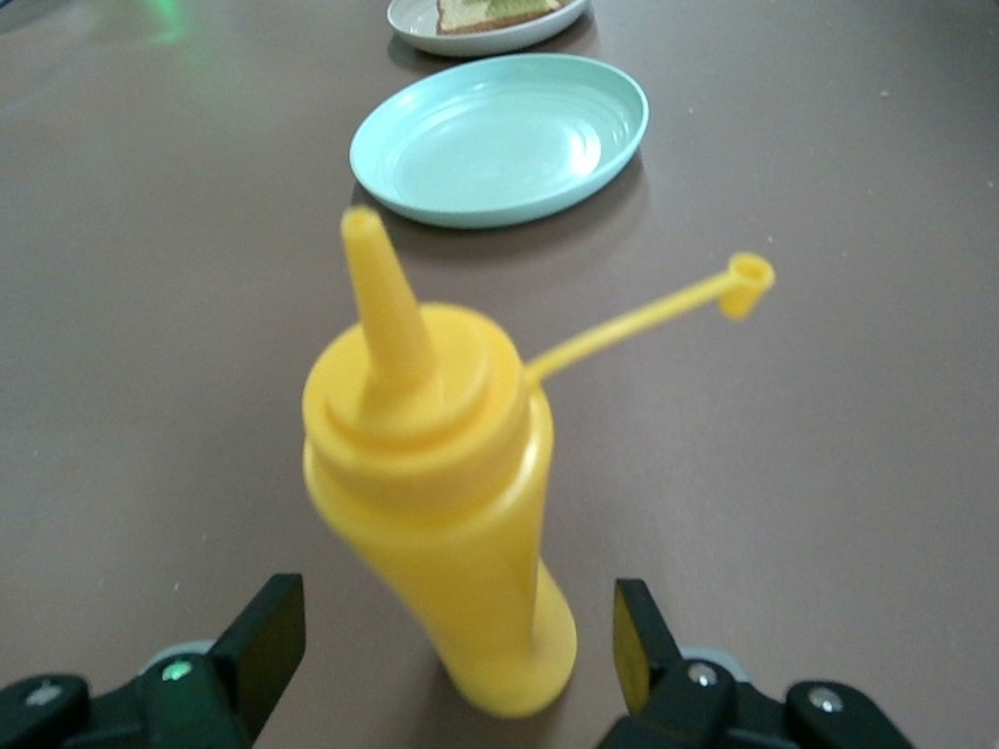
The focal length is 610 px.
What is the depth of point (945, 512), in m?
0.220
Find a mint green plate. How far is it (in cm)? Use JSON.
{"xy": [501, 141], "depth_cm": 42.3}
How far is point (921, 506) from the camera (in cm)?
22.2
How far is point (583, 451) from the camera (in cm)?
25.9
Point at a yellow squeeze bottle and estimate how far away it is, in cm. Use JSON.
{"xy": [431, 433], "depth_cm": 9.0}
